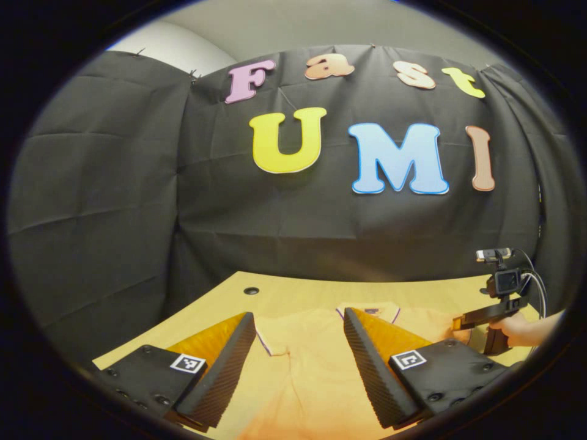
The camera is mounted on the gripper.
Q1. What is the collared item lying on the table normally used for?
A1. Wearing on the upper body

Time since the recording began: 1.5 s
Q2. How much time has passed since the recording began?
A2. 1.5 s have passed since the recording began.

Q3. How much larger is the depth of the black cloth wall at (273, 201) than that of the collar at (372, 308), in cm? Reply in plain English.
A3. About 30.7 centimeters further away.

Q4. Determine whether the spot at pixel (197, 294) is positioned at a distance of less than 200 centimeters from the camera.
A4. Yep

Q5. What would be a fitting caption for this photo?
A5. A gripper's two jaws reach over a table in front of a dark, decorated backdrop.

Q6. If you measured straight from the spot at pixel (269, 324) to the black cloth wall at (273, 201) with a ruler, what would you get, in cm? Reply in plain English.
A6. About 52.2 centimeters.

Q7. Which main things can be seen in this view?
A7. Gripper jaws, a shirt, a table, colourful letters, black cloth, a hand and a handheld device

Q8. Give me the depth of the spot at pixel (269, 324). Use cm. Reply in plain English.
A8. The spot at pixel (269, 324) sits about 46.5 centimeters away.

